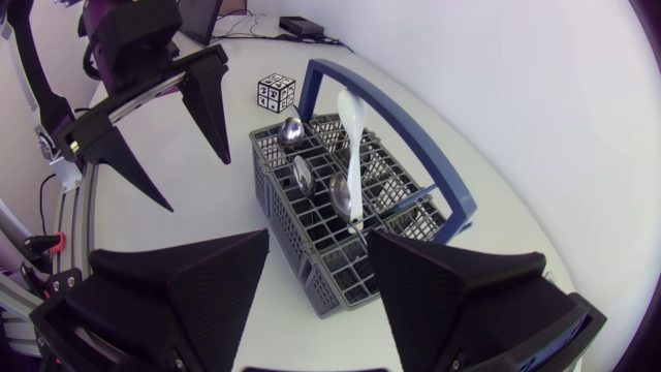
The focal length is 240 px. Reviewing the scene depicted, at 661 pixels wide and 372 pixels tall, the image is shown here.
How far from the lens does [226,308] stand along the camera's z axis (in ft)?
0.230

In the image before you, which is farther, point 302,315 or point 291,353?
point 302,315

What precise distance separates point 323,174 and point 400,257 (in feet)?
0.564

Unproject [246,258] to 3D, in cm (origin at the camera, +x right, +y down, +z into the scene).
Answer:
(-3.0, 3.4, 8.6)

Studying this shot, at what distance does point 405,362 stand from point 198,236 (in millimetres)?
299

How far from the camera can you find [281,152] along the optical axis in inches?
9.90

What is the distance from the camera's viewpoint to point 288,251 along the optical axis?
0.877ft

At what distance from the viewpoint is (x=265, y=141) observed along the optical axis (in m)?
0.264

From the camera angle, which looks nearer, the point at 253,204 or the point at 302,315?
the point at 302,315

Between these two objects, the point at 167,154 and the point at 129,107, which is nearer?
the point at 129,107

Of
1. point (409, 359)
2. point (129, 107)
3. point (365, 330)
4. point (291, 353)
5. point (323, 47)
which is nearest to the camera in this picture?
point (409, 359)

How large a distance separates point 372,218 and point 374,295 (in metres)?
0.073

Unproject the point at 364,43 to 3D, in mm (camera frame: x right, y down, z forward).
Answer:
(168, -509, 809)

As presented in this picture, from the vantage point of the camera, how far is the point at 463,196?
0.126m

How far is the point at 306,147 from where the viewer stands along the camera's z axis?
26.6cm

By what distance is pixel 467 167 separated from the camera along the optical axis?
0.496 meters

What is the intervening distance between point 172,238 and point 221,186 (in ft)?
0.373

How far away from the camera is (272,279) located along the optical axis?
0.887ft

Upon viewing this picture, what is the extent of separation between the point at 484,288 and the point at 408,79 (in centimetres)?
79.1

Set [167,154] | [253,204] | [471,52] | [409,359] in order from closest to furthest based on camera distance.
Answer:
[409,359]
[253,204]
[167,154]
[471,52]

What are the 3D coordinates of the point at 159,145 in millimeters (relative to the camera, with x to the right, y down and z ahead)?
(-316, -57, 380)

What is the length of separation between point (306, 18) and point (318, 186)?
117.6 cm

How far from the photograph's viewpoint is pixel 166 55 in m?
0.132
